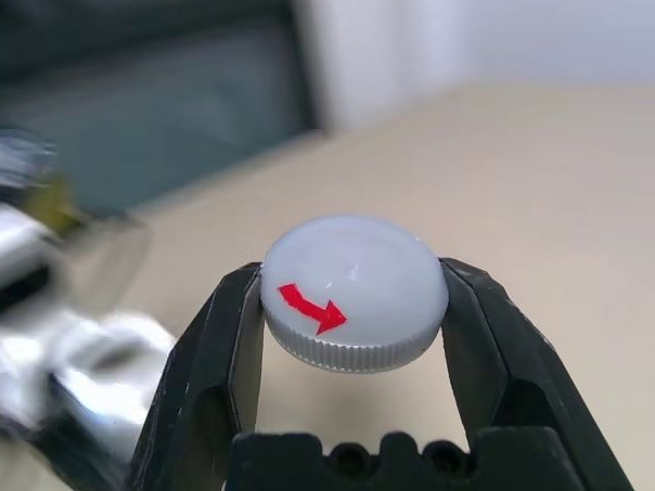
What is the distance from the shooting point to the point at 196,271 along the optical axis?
59.2cm

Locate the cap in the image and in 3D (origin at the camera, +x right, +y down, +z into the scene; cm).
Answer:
[354,292], at (0.7, 1.3, 11.6)

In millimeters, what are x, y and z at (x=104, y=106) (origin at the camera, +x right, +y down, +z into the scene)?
(-630, -393, 1187)

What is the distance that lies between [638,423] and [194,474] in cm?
32.9

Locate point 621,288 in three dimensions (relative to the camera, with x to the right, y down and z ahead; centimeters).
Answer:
(27.5, 4.1, 40.2)

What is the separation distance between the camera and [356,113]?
1619 millimetres

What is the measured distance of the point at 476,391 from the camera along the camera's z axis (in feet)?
0.320

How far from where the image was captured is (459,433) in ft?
1.012

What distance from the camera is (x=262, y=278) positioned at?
12.0cm

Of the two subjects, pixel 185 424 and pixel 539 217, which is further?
pixel 539 217

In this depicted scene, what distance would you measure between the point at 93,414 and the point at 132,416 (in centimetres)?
2.0

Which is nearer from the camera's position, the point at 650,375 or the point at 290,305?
the point at 290,305

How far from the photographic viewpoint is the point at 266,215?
2.342 ft

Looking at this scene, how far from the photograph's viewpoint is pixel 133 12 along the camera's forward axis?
3.770 feet

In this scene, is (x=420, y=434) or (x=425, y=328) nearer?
(x=425, y=328)

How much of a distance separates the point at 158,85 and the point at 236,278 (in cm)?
133.5

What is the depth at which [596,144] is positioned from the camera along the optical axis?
2.265 ft

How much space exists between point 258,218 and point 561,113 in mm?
635
